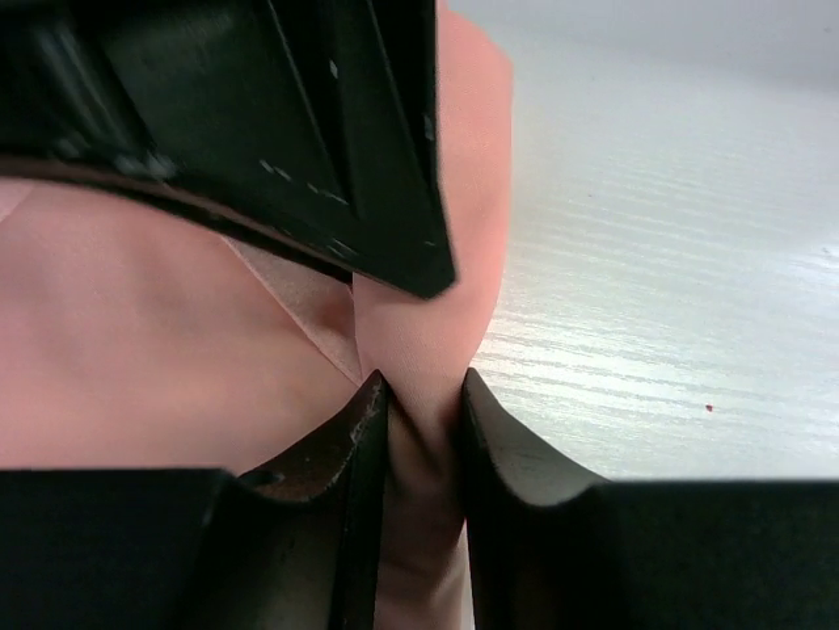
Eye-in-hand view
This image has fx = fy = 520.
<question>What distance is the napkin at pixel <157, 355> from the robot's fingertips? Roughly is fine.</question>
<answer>8 cm</answer>
